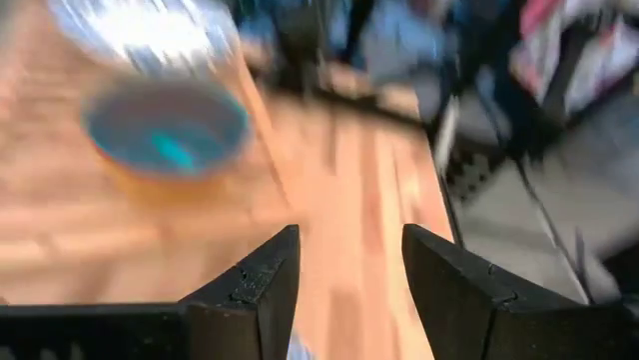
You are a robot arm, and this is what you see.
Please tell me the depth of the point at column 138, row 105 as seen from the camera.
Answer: roughly 10.3 in
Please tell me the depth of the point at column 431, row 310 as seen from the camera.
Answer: roughly 3.3 in
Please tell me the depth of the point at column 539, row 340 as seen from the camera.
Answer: roughly 1.9 in
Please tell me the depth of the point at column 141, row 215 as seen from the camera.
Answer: roughly 10.1 in
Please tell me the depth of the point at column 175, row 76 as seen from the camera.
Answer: roughly 13.1 in
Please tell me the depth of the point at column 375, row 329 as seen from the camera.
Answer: roughly 17.3 in
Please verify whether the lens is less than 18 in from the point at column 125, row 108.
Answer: yes
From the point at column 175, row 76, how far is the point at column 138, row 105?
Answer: roughly 3.3 in
